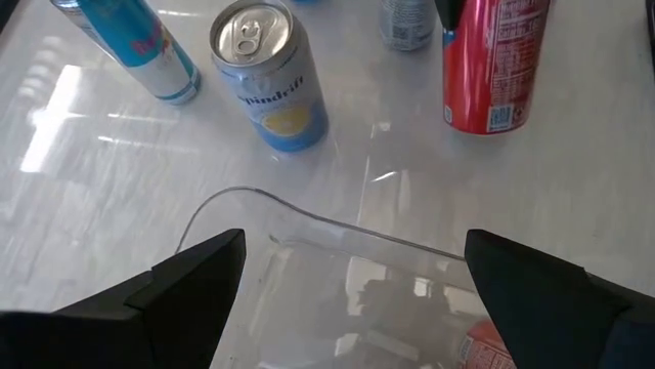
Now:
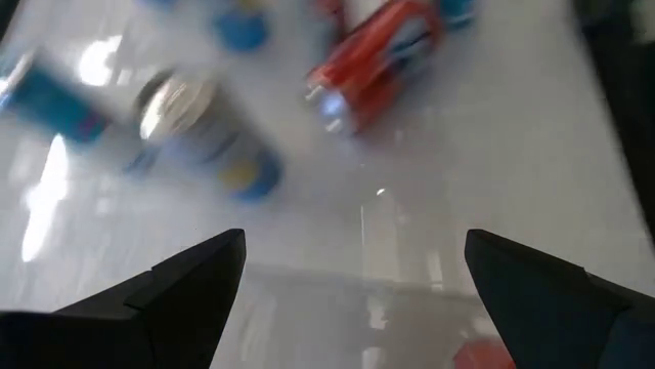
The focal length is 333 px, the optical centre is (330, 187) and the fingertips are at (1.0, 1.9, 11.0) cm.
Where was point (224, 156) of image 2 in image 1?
[285, 98]
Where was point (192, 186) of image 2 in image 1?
[233, 126]
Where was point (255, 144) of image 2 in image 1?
[316, 92]
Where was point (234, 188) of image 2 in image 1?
[278, 135]
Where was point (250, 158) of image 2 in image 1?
[308, 105]
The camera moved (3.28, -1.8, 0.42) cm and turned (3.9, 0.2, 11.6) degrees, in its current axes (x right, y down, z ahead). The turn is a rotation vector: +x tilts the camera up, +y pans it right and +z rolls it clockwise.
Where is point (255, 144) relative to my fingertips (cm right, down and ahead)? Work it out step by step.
Same point in image 1: (316, 92)
Lens distortion: small
Without the rotation = (316, 92) rotated by (-3.9, -0.2, -11.6) degrees = (299, 121)
Parallax in x = 299 - 255 = 44 px
Pixels from centre = 299 - 330 = -31 px
Depth = (focal length * move right - pixels from centre * move ahead) / parallax = (333 * 3.28 - (-31) * 0.42) / 44 = (1092.24 - (-13.02)) / 44 = 1105.26 / 44 = 25.1 cm
Right of the camera = (x - centre x) * depth / focal length = (255 - 330) * 25.1 / 333 = -5.7 cm
Down from the camera = (y - centre y) * depth / focal length = (144 - 187) * 25.1 / 333 = -3.2 cm
Offset = (right, down, depth) - fingertips = (-5.7, -3.2, 25.1) - (1.0, 1.9, 11.0) = (-6.7, -5.1, 14.1) cm
Between the fingers? no
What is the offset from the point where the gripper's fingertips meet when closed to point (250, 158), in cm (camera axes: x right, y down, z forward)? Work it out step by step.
Same point in image 1: (308, 105)
Lens distortion: small
Without the rotation = (308, 105) rotated by (-3.9, -0.2, -11.6) degrees = (294, 135)
Parallax in x = 294 - 250 = 44 px
Pixels from centre = 294 - 330 = -36 px
Depth = (focal length * move right - pixels from centre * move ahead) / parallax = (333 * 3.28 - (-36) * 0.42) / 44 = (1092.24 - (-15.12)) / 44 = 1107.36 / 44 = 25.2 cm
Right of the camera = (x - centre x) * depth / focal length = (250 - 330) * 25.2 / 333 = -6.1 cm
Down from the camera = (y - centre y) * depth / focal length = (158 - 187) * 25.2 / 333 = -2.2 cm
Offset = (right, down, depth) - fingertips = (-6.1, -2.2, 25.2) - (1.0, 1.9, 11.0) = (-7.1, -4.1, 14.2) cm
Between the fingers? no
